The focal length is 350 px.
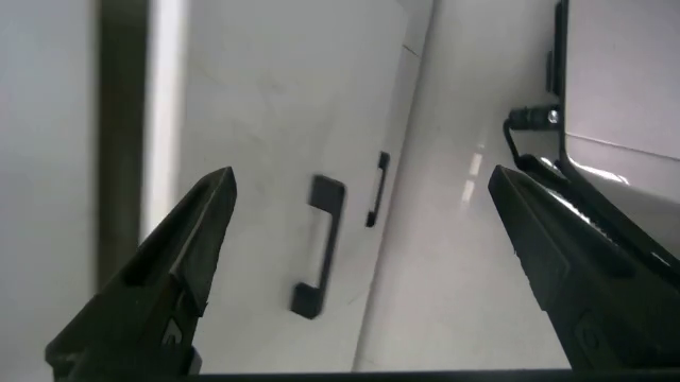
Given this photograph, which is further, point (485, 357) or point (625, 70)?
point (485, 357)

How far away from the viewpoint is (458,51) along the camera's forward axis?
0.545 m

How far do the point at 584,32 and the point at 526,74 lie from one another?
17.2 centimetres

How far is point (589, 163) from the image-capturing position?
13.45 inches

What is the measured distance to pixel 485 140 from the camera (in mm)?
535

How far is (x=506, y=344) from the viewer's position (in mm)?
538

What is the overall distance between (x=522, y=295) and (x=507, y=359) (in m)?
0.110

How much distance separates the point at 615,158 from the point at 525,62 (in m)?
0.232

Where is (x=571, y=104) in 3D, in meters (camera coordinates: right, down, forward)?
(0.234, -0.088, 0.344)

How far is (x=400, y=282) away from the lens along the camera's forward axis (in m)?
0.613

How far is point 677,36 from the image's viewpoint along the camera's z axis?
305 millimetres

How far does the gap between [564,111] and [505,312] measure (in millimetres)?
322

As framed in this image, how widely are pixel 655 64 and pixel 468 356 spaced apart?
18.28 inches

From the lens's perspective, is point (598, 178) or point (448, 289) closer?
point (598, 178)

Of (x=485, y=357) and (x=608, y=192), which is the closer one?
(x=608, y=192)

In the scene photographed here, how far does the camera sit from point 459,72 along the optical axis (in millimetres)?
543

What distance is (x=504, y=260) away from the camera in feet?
1.735

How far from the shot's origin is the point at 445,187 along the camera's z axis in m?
0.570

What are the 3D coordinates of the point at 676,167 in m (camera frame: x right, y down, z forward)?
(0.307, -0.022, 0.311)

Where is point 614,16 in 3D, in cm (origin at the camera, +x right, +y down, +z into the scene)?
(25.9, -16.4, 32.2)

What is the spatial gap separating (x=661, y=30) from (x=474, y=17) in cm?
26.2
